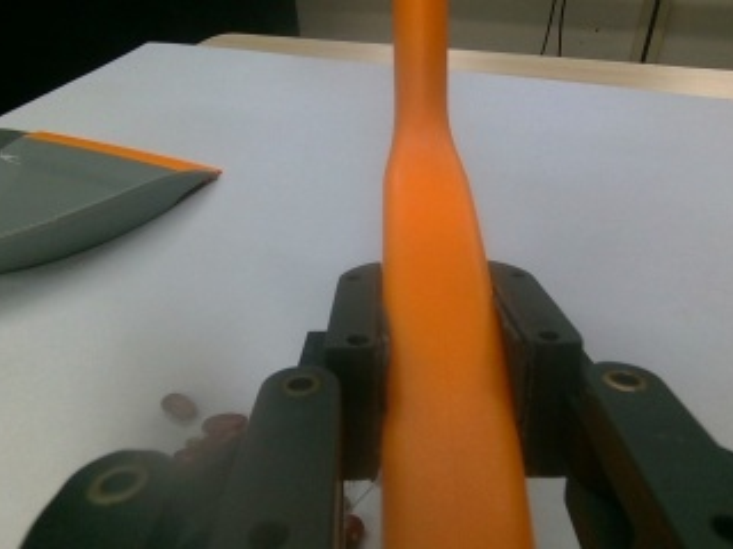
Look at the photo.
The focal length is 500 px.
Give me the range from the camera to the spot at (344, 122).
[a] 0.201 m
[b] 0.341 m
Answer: [b] 0.341 m
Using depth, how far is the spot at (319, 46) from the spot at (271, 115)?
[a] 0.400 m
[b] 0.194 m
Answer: [b] 0.194 m
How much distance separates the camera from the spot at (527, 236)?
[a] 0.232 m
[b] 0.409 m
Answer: [a] 0.232 m
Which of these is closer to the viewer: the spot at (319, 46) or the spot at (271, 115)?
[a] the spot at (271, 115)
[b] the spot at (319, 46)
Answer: [a] the spot at (271, 115)
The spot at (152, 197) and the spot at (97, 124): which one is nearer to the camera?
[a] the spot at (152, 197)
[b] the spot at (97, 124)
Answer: [a] the spot at (152, 197)
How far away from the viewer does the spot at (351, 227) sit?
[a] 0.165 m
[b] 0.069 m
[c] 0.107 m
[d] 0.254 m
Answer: [d] 0.254 m
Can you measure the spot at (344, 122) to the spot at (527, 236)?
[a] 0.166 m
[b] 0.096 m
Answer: [a] 0.166 m
